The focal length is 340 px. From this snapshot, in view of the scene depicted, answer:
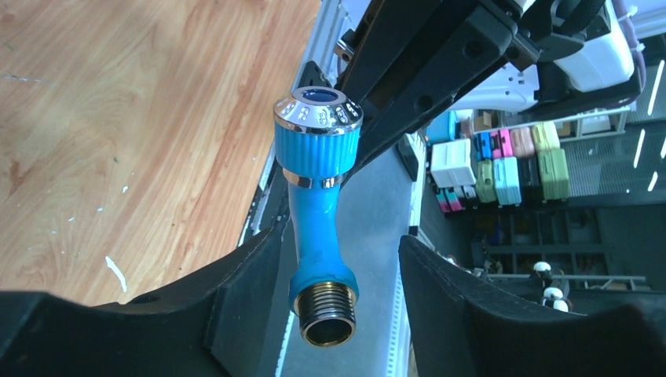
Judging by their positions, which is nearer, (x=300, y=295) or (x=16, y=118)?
(x=300, y=295)

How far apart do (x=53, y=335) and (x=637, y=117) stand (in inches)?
198.26

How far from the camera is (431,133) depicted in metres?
4.026

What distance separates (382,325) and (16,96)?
0.652 metres

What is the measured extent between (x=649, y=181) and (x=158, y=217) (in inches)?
184.43

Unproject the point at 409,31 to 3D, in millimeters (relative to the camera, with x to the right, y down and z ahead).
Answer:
(31, -70, 148)

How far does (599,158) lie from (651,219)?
806 mm

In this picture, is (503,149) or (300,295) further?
(503,149)

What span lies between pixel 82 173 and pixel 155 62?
131 millimetres

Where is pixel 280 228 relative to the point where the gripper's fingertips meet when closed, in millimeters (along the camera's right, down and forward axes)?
(-77, 30, 306)

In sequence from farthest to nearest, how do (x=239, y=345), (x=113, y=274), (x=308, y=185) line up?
(x=113, y=274) > (x=308, y=185) > (x=239, y=345)

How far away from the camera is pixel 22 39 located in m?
0.242

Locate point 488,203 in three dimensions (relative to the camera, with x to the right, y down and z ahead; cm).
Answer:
(181.6, 13.5, 411.7)

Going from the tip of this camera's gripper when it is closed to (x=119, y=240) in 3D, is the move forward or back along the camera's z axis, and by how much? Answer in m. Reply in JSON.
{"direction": "forward", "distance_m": 0.135}

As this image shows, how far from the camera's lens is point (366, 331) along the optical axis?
633 millimetres

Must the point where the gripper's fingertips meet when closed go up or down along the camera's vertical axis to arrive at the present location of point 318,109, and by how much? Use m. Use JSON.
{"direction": "up", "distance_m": 0.051}

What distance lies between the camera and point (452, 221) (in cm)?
455.5

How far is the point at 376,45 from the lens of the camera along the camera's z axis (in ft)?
0.514

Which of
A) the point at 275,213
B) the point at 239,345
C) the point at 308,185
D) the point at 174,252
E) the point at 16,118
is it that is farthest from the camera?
the point at 275,213

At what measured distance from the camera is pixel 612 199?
11.894 feet

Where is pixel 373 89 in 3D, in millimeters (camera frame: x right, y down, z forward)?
(17, -50, 167)

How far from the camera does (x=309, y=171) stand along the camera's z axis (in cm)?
14.2

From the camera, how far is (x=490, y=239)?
4706mm

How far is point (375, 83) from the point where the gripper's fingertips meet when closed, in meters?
0.075

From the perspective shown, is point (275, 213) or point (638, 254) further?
point (638, 254)

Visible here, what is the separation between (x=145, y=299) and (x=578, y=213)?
4.779 m

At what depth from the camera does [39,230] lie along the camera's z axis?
0.239m
